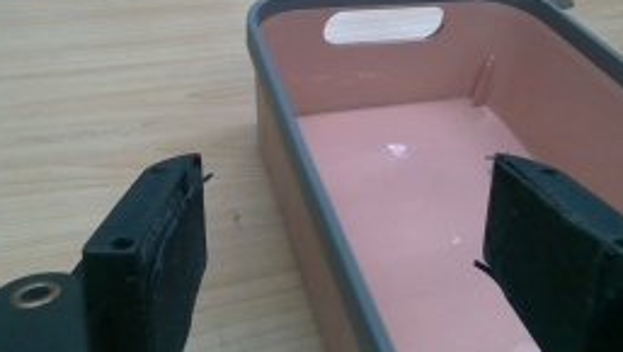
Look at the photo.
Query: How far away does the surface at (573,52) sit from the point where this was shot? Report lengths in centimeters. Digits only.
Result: 31.1
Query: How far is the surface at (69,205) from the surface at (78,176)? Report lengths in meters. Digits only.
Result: 0.022
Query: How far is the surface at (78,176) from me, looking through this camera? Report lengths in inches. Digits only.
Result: 12.0
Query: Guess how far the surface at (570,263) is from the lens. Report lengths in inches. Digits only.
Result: 3.0
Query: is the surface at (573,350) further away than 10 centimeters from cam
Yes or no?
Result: No.
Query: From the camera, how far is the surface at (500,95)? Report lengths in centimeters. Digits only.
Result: 37.1
